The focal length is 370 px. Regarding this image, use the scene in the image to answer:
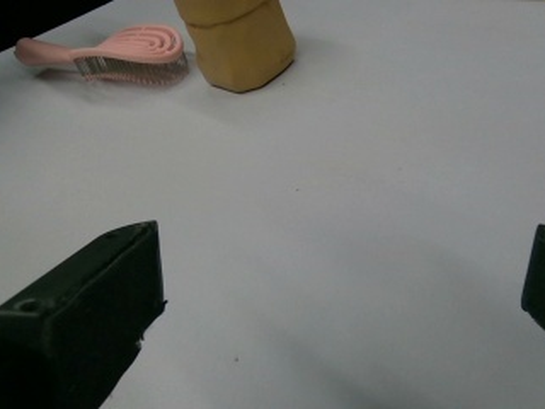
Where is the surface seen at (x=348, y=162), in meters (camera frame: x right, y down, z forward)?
(0.047, -0.026, 0.224)

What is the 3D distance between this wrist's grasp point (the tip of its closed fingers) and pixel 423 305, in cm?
7.2

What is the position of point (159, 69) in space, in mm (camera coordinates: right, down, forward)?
(-113, -137, 384)

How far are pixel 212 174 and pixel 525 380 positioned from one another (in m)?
0.198

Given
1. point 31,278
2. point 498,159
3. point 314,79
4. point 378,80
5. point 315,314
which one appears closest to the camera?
point 315,314

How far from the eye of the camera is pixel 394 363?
141 mm

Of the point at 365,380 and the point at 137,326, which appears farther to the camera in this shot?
the point at 365,380

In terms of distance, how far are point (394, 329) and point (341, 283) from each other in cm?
3.2

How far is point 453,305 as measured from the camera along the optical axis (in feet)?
0.490

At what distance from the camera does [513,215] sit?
0.170 m

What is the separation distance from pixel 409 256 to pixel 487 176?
6.8 cm

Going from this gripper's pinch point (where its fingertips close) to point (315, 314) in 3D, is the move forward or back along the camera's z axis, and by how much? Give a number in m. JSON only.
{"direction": "forward", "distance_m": 0.053}

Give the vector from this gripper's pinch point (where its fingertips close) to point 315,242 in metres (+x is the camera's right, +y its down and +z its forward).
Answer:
(0.004, 0.013, 0.079)

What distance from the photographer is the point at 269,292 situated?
177mm

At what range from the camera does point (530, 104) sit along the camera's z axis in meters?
0.219

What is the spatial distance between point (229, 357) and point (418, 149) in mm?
156

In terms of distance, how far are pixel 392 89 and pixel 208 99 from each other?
0.496 ft

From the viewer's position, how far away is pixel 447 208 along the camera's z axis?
183 millimetres

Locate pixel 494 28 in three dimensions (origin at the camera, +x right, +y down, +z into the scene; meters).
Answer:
(0.185, -0.147, 0.292)

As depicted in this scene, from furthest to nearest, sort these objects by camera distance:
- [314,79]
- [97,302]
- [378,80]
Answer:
1. [314,79]
2. [378,80]
3. [97,302]

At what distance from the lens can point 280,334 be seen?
0.530 feet

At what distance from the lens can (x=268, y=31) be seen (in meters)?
0.290

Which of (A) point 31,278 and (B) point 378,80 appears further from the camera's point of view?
(B) point 378,80

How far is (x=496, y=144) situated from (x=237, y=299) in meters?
0.169

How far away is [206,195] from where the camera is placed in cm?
23.6

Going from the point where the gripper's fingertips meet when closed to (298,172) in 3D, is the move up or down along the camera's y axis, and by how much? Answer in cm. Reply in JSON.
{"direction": "up", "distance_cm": 2.6}
